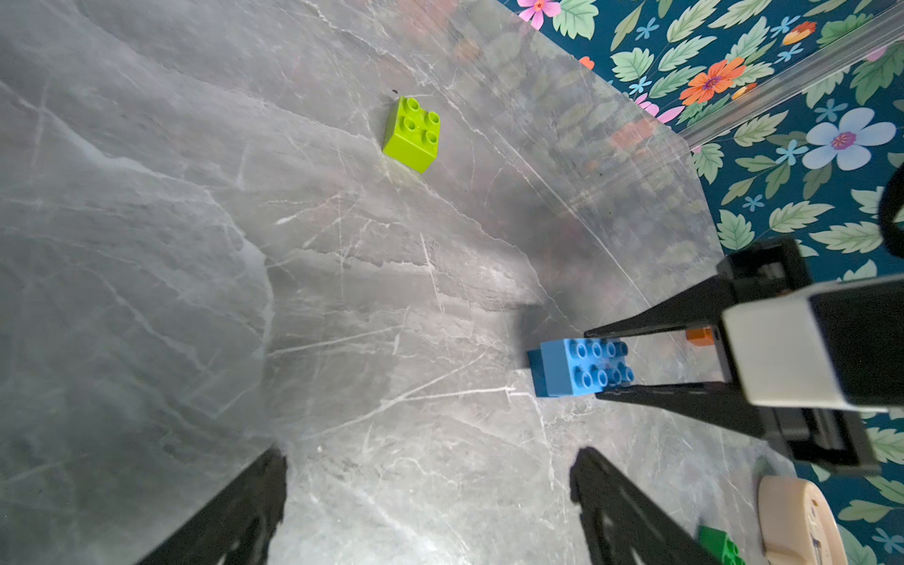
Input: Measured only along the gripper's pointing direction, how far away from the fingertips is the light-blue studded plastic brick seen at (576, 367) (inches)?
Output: 3.6
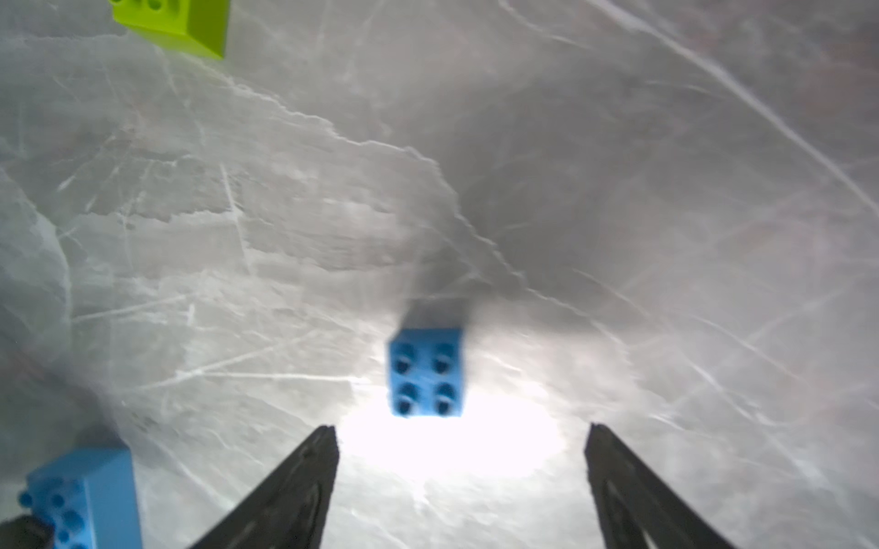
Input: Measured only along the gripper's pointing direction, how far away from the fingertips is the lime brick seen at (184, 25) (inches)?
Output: 3.4
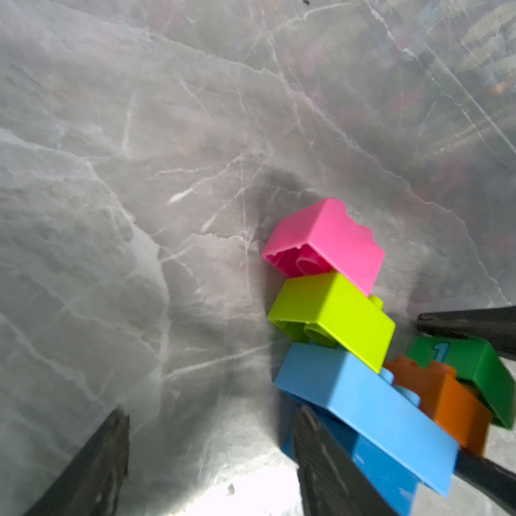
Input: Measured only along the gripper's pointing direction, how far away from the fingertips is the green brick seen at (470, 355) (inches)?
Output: 1.0
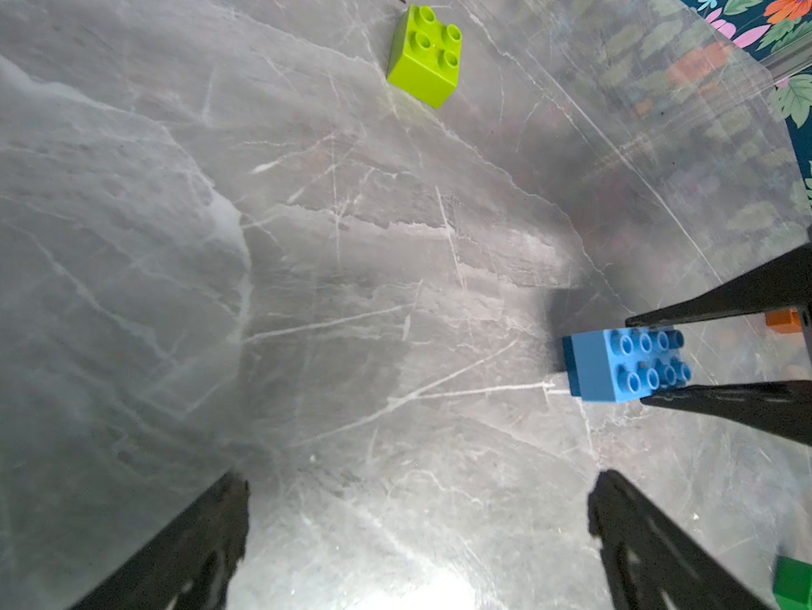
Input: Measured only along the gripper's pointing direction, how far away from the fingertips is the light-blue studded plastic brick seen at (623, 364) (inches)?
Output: 3.4
